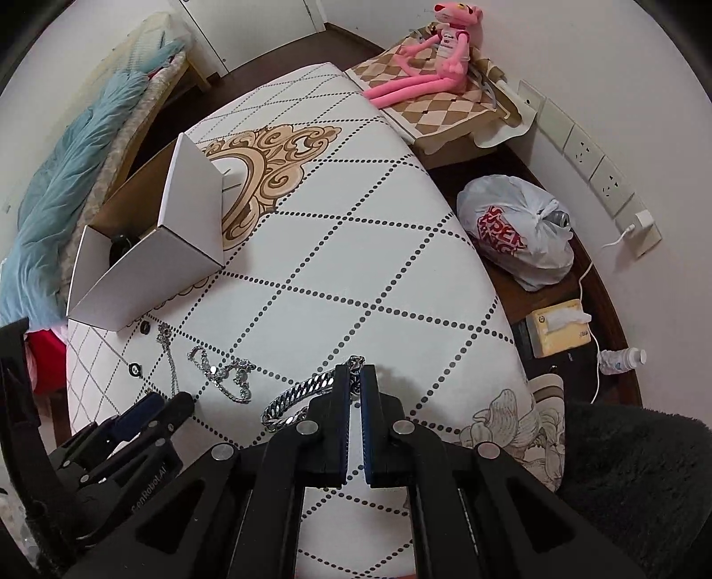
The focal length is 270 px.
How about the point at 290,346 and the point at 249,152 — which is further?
the point at 249,152

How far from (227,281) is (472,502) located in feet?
0.659

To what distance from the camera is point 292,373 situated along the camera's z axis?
0.524 feet

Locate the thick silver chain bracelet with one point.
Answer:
(293, 399)

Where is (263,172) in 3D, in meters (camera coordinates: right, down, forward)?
(-0.083, -0.119, 0.222)

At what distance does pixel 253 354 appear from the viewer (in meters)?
0.170

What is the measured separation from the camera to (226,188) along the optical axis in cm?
22.9

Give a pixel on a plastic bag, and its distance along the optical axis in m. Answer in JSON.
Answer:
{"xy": [517, 230], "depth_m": 0.405}

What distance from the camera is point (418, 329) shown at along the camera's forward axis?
0.493ft

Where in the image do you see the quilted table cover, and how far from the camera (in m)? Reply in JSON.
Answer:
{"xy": [356, 267], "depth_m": 0.171}

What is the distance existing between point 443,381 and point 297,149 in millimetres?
224

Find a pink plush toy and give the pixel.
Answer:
(436,57)

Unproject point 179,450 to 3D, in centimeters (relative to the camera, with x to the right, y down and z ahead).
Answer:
(-13.9, 11.8, 16.1)

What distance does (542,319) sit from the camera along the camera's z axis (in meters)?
0.438

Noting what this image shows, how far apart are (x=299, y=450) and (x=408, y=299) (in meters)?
0.110

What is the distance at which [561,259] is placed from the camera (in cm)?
43.8

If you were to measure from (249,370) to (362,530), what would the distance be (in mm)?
125

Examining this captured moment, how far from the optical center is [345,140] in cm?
20.9

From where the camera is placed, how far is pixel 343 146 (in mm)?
208

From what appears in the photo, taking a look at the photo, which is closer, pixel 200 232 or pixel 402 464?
pixel 402 464

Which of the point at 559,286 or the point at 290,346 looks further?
the point at 559,286
